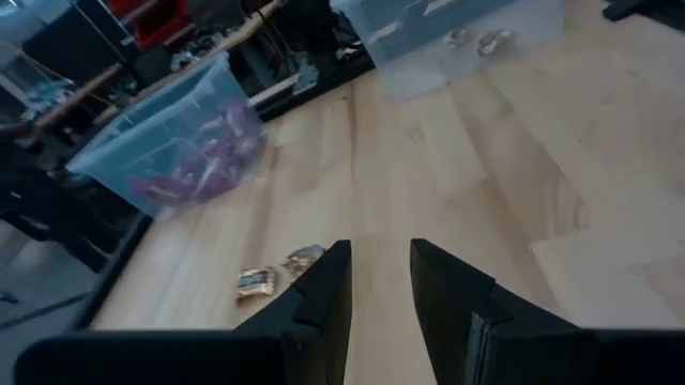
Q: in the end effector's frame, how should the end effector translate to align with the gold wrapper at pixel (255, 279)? The offset is 0.099 metres to the left and 0.139 metres down.
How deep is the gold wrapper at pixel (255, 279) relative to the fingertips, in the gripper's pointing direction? Something like 0.196 metres.
